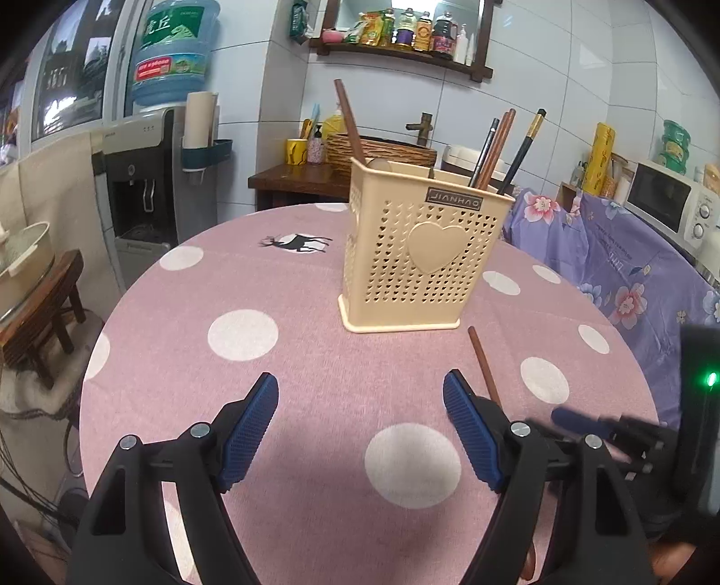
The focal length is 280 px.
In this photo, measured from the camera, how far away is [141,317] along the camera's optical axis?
9.00 inches

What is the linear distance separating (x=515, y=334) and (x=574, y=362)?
97mm

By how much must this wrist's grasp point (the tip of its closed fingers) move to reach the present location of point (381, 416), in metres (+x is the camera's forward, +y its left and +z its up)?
(0.065, -0.016, -0.052)

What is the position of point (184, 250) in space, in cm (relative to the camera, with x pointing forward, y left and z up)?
(34.8, 26.4, 7.7)

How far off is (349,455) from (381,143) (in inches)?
30.09

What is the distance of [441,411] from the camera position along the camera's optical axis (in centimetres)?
20.5

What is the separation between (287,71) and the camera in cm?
72.1

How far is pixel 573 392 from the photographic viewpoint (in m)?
0.230

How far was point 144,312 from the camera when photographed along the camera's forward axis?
0.235 m

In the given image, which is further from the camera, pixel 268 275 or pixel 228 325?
pixel 268 275

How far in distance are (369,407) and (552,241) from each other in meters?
0.809

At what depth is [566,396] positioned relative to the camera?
22.5 centimetres

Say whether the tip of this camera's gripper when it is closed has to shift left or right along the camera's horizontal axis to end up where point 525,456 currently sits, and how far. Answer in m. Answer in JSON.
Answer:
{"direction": "right", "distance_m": 0.046}

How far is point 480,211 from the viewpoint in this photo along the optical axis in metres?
0.207

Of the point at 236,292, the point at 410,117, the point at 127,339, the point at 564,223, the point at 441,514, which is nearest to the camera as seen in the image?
the point at 441,514

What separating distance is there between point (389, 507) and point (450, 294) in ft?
0.655

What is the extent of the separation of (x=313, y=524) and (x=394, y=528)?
1.94 inches

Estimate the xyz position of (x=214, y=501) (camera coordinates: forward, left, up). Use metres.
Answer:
(0.045, 0.034, -0.047)

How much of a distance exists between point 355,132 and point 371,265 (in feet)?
0.391

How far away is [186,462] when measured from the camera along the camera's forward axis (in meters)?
0.054

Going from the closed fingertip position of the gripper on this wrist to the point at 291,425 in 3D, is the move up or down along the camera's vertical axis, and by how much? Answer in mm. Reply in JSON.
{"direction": "down", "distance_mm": 53}

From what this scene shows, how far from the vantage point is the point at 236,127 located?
0.704m

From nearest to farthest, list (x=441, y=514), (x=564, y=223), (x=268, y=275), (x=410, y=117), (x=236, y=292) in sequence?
(x=441, y=514), (x=236, y=292), (x=268, y=275), (x=564, y=223), (x=410, y=117)

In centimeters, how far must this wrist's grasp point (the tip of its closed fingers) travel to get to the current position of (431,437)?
10.2

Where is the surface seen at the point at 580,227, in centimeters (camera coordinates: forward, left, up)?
(71.1, -76.7, 26.0)

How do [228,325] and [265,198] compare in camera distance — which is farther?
[265,198]

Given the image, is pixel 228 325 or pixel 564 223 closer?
pixel 228 325
